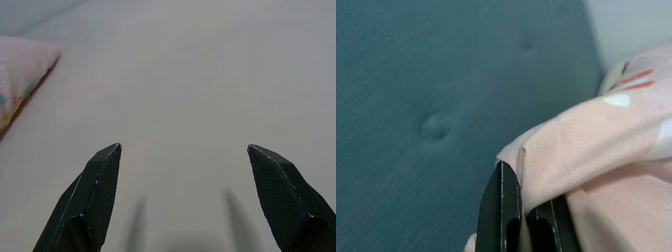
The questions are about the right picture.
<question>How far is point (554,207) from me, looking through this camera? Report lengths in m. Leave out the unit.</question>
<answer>0.072</answer>
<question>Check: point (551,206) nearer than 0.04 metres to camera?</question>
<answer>No.</answer>
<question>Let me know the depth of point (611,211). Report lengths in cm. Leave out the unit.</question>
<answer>9.4</answer>
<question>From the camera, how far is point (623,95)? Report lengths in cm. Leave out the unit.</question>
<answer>11.0</answer>
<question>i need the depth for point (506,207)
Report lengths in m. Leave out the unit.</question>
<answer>0.071</answer>
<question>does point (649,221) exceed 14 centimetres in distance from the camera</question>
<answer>No.</answer>
